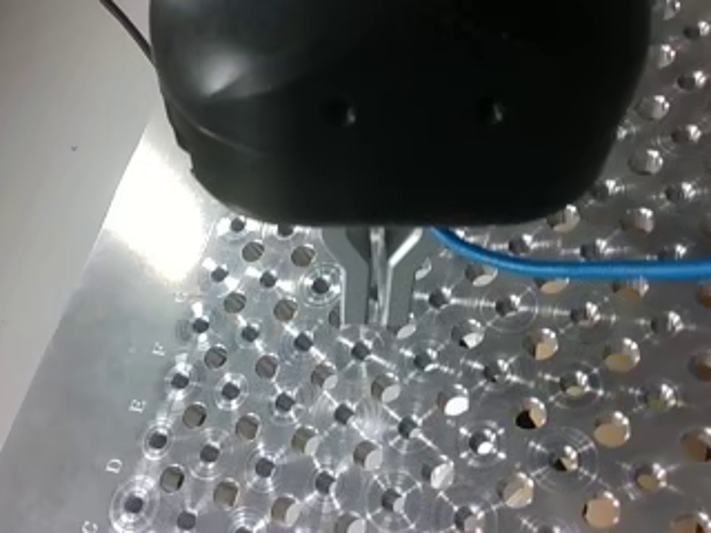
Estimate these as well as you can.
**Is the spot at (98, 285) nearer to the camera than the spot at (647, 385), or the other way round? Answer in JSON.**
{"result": "spot at (647, 385)"}

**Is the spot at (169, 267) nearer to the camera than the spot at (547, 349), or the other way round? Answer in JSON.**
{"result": "spot at (547, 349)"}

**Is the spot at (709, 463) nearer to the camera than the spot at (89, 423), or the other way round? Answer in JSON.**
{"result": "spot at (709, 463)"}

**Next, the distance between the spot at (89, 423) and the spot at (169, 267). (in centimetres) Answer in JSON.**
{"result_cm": 6.1}

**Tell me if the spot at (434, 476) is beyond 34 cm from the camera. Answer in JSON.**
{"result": false}

